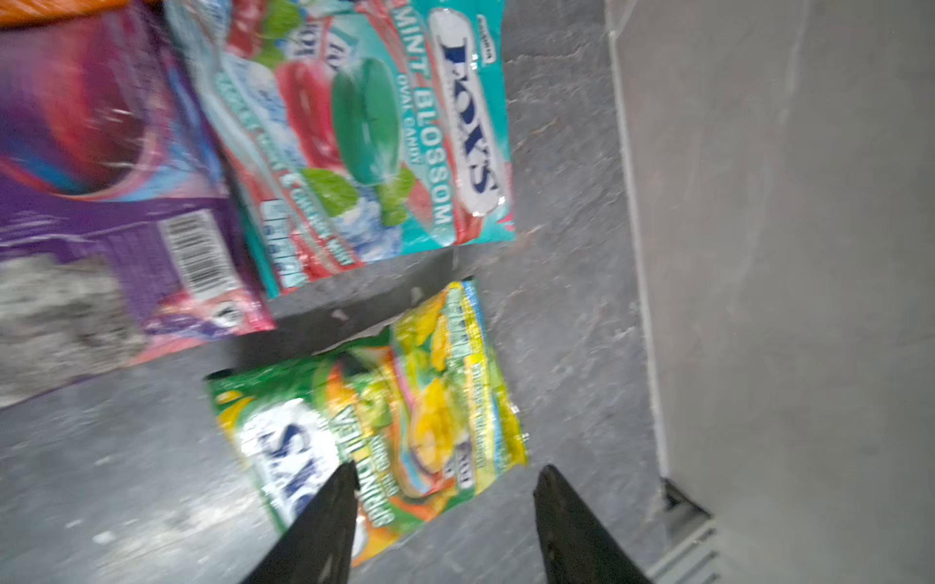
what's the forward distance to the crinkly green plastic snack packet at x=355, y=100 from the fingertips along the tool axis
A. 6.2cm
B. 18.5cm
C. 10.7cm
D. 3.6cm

C. 10.7cm

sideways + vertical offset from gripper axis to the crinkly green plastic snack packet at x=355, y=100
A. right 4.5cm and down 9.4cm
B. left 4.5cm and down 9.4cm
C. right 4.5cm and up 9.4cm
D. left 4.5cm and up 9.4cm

D. left 4.5cm and up 9.4cm

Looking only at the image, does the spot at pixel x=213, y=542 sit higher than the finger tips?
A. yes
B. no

B. no

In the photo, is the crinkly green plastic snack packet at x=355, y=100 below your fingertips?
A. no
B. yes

A. no

